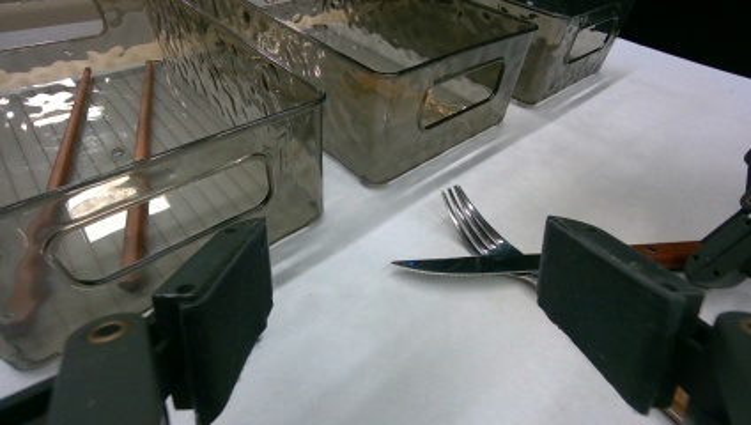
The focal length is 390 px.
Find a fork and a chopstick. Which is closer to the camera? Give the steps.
Fork: pixel (484, 239), depth ≈ 21.7 cm
Chopstick: pixel (133, 247), depth ≈ 18.6 cm
Compare the depths: 18.6 < 21.7
Closer: chopstick
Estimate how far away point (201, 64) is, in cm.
27.7
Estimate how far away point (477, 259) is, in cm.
20.3
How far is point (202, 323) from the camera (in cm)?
6.4
